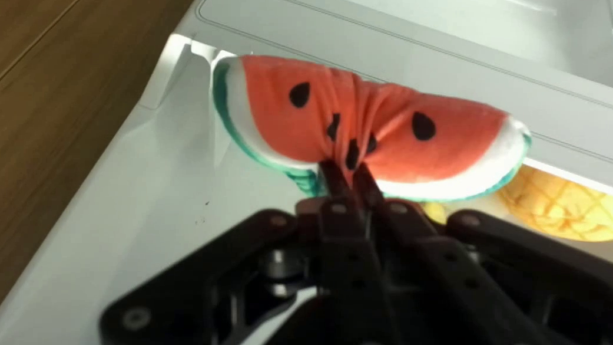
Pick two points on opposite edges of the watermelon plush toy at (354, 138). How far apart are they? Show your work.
True size ≈ 11.6 cm
Endpoints: (216, 105), (512, 176)
Size in pixels = √((512 − 216)² + (176 − 105)²) = 304 px
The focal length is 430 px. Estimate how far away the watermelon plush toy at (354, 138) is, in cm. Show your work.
Distance from the camera = focal length × true size / size in pixels = 430 × 11.6 / 304 = 16.4 cm
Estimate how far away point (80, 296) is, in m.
0.32
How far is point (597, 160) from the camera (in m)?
0.27
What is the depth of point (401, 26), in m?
0.32
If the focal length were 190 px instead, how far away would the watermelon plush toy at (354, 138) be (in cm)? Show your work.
Distance from the camera = focal length × true size / size in pixels = 190 × 11.6 / 304 = 7.2 cm
